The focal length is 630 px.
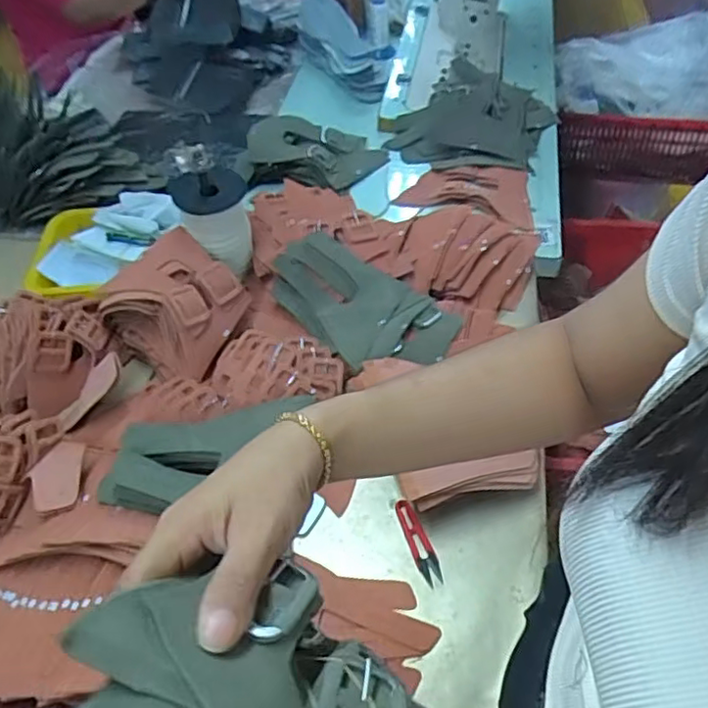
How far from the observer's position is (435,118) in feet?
3.681

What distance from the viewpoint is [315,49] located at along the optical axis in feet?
4.333

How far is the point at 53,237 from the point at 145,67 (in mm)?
543

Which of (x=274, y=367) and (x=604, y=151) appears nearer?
(x=274, y=367)

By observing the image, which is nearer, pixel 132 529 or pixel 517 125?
pixel 132 529

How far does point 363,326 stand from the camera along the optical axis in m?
0.855

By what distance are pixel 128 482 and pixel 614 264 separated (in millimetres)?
1067

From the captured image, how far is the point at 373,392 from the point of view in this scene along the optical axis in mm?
365

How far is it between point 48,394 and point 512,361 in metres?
0.675

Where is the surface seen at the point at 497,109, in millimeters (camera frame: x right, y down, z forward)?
(252, -426, 1105)

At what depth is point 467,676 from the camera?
0.603m

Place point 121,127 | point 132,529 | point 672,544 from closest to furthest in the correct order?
point 672,544 → point 132,529 → point 121,127

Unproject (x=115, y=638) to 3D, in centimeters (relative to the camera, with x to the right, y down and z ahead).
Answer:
(-9.1, 10.9, 24.3)

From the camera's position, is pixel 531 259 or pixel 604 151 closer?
pixel 531 259

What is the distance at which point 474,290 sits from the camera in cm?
89.5

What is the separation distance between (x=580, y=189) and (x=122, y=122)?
3.474 feet

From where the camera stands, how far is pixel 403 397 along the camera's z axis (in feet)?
1.208

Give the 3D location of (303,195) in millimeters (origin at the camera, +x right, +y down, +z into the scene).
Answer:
(-78, -246, 998)

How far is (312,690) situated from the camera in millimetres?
290

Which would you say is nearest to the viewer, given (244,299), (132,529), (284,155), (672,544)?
(672,544)

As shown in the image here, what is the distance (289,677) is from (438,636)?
0.401m

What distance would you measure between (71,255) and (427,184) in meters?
0.582

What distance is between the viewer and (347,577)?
0.674 m
